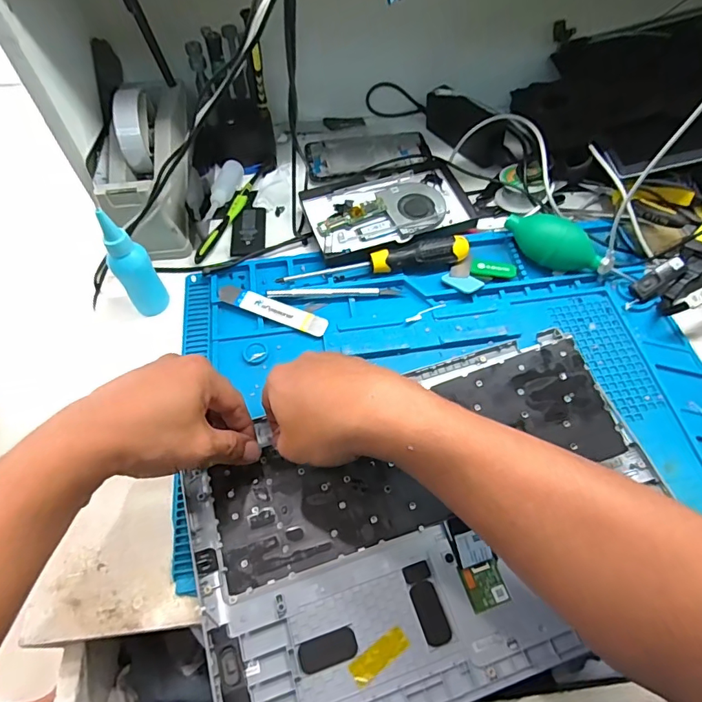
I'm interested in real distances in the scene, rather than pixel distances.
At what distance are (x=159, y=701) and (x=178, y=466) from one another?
22.2cm

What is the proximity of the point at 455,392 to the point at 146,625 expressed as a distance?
0.938 ft

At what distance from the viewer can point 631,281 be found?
481 mm

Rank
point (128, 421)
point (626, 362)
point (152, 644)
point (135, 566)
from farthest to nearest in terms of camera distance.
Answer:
point (626, 362), point (152, 644), point (135, 566), point (128, 421)

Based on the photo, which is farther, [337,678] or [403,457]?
[337,678]

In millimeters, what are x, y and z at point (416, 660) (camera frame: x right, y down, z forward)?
(44, 208, 318)

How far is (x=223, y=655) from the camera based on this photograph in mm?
315

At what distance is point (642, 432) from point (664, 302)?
0.154 metres

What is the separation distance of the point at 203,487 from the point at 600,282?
43.0 cm

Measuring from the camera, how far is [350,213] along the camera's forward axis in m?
0.522

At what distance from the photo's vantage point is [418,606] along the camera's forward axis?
333mm

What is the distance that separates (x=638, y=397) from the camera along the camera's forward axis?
0.422 m

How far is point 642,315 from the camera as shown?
1.538ft

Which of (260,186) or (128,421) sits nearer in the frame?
(128,421)

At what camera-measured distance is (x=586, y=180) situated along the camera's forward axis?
56.3 centimetres

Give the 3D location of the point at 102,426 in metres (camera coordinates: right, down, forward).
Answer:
(-0.146, 0.044, 0.276)

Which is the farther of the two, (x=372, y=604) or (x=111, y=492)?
(x=111, y=492)

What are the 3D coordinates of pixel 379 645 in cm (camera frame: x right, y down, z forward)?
(1.9, 20.2, 32.3)

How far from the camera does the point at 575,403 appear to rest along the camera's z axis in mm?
380

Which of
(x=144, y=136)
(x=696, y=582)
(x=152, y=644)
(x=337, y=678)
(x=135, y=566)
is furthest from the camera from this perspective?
(x=144, y=136)

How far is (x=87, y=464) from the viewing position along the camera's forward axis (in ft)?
0.880

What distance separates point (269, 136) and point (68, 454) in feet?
1.529

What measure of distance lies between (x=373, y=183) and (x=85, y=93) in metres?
0.314
